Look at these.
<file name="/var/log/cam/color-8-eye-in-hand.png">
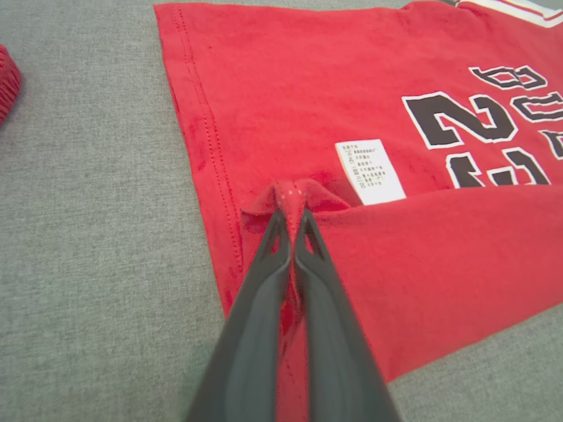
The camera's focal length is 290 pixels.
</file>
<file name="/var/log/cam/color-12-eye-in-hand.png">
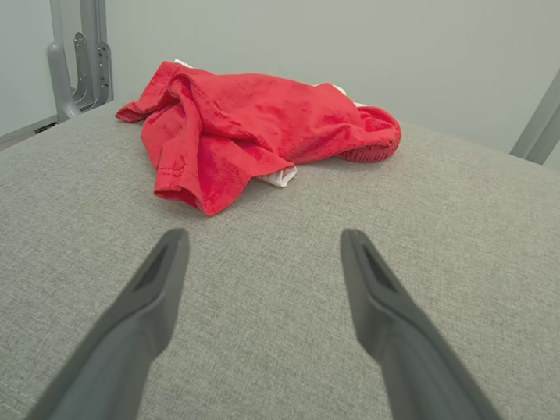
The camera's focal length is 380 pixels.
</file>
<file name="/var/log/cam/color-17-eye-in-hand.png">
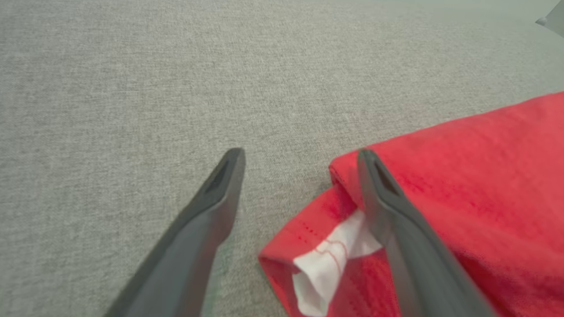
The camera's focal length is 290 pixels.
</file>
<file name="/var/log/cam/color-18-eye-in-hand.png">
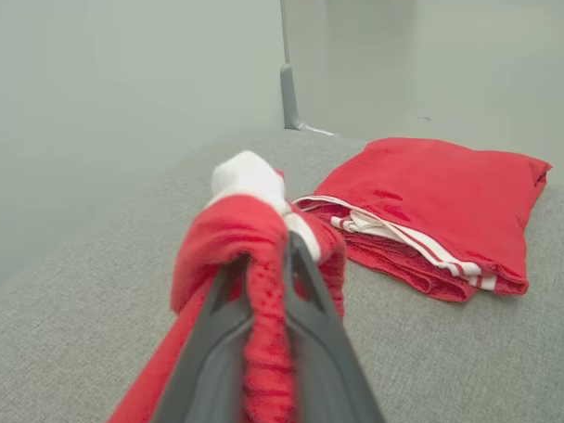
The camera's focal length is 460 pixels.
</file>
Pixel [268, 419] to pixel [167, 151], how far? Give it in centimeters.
87.2 cm
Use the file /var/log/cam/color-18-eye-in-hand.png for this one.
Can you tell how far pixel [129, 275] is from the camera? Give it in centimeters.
36.3 cm
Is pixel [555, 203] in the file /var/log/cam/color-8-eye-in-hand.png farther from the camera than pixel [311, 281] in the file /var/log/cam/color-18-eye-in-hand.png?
yep
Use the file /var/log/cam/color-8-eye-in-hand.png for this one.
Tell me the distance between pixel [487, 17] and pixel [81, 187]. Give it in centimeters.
34.7 cm
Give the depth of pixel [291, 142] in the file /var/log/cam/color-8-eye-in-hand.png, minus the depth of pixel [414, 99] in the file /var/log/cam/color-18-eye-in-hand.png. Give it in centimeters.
-135.0 cm
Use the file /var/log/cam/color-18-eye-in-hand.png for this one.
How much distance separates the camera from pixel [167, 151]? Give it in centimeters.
90.0 cm
